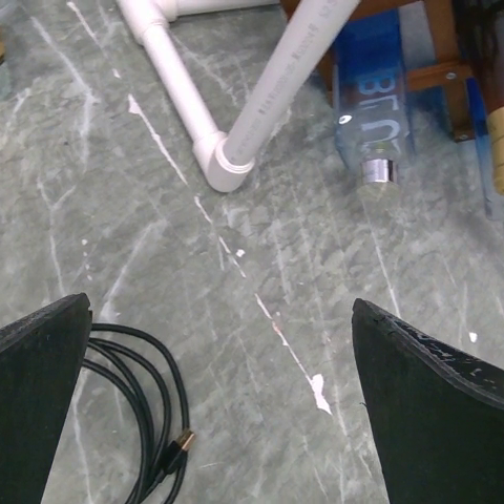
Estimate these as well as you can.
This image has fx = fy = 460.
Prompt: Moving left or right — which one takes the gripper away from the wine bottle at <497, 23>?
Response: left

Prompt: With a forward move of 66cm, do the fingertips end up beyond where they'd be level with the wine bottle at <497, 23>?
Response: Yes

